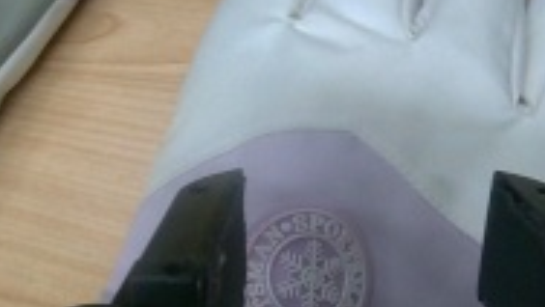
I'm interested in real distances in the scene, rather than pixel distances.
I want to know how far the spot at pixel (404, 128) is from the spot at pixel (421, 39). -> 2.9 cm.
how much further back is the spot at pixel (108, 47) compared to the spot at pixel (404, 128) -> 6.9 cm.
I need to know: is the spot at pixel (488, 250) over 7.4 cm from the camera? (yes/no) -> Yes.
The spot at pixel (276, 131) and the spot at pixel (108, 47): distance? -> 9.1 cm.
In terms of distance from the camera, does the spot at pixel (421, 39) exceed the spot at pixel (21, 18)? (yes/no) -> No.
What's the distance to the spot at pixel (276, 131) from the camera position? -> 15.1 cm.
